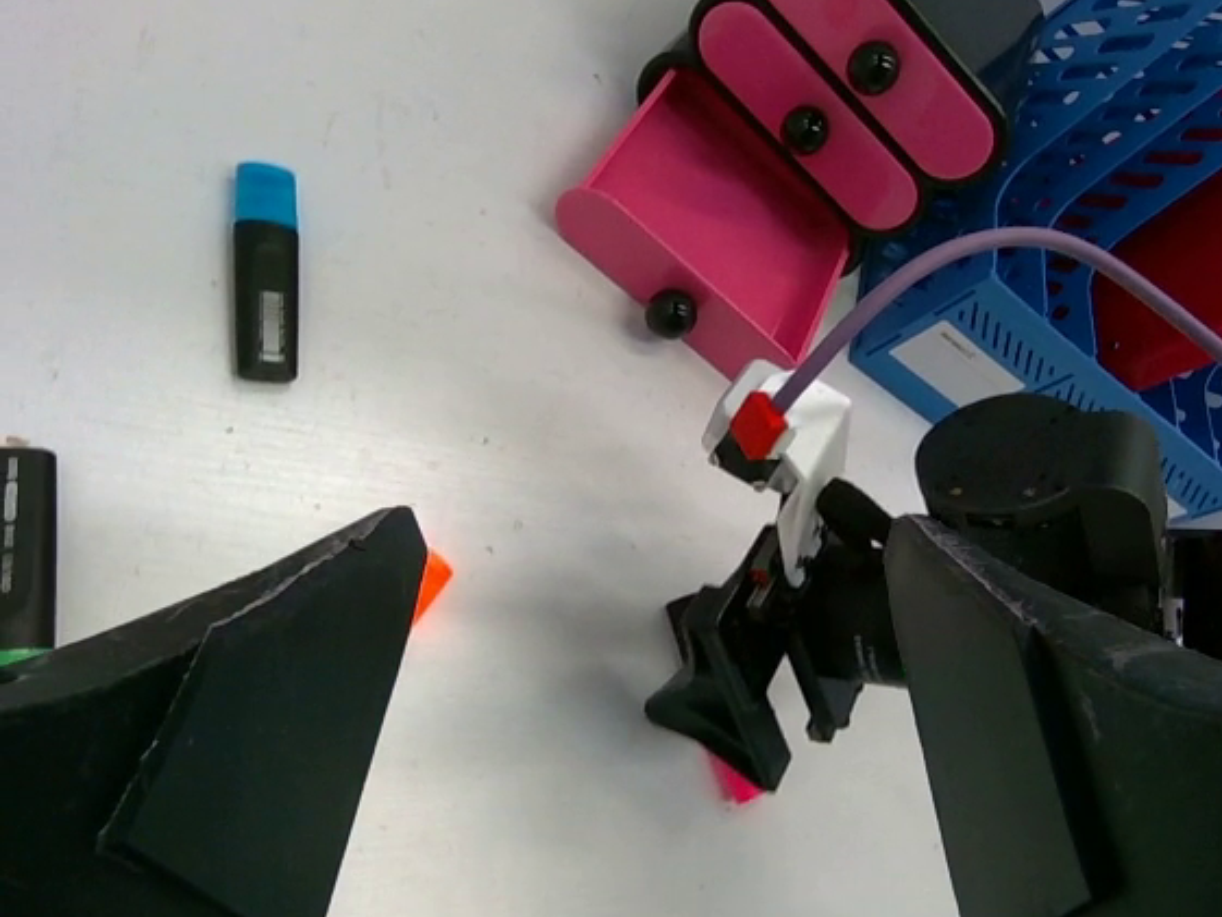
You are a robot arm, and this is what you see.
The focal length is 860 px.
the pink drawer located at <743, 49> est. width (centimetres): 4.3
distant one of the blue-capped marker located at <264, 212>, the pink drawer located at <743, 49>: pink drawer
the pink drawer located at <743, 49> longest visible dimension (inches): 7.1
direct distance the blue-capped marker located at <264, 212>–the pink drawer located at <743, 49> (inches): 11.7
